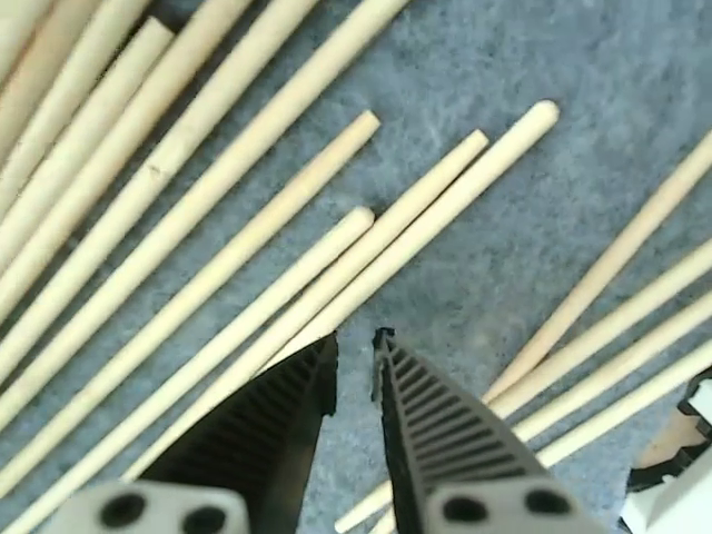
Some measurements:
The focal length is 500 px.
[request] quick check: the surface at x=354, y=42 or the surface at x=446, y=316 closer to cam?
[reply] The surface at x=354, y=42
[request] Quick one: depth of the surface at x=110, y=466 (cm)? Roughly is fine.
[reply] Approx. 15 cm
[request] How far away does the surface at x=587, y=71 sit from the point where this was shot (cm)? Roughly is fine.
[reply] Approx. 10 cm
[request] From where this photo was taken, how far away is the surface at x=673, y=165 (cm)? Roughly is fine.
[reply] Approx. 12 cm
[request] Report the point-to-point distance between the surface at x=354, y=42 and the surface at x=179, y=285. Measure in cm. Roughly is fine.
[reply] Approx. 7 cm
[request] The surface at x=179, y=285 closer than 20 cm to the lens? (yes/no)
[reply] Yes
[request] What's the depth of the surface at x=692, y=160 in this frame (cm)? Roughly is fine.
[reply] Approx. 12 cm
